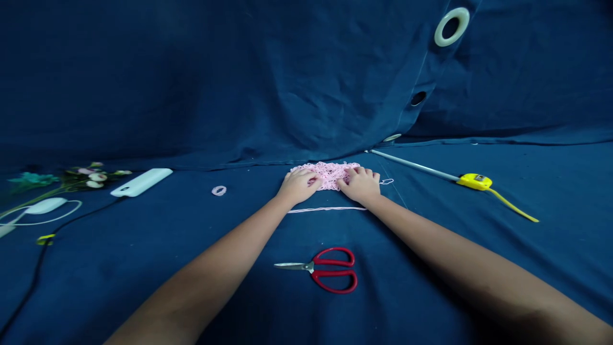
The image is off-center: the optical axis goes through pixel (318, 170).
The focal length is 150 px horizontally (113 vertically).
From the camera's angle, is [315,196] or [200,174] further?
[200,174]

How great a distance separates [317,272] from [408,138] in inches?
27.02

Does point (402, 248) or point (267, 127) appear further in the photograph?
point (267, 127)

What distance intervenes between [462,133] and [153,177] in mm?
1170

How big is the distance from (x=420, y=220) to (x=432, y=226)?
2.0cm

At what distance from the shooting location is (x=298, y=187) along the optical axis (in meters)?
0.39

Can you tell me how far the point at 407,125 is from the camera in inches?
20.77

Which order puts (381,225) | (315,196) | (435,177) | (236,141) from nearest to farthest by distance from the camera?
1. (381,225)
2. (315,196)
3. (435,177)
4. (236,141)

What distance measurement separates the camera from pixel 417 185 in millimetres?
433

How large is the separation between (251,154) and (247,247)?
409 mm

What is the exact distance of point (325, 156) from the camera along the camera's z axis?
561 mm

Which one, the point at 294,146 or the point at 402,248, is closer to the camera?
the point at 402,248

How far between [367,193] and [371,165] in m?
0.22

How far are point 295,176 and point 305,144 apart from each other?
18.4 centimetres

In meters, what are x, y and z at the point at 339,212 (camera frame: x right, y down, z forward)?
(0.051, 0.135, 0.368)

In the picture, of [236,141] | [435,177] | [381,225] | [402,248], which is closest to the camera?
[402,248]

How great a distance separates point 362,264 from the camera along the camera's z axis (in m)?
0.27

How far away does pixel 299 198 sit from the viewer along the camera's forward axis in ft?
1.25

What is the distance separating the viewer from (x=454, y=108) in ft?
1.65

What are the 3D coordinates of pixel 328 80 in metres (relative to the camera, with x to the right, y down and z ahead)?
(0.025, -0.314, 0.390)

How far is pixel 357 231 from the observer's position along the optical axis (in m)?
0.32

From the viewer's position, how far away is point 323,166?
51.0 cm

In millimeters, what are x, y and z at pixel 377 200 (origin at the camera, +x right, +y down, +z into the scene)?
(131, 88, 335)
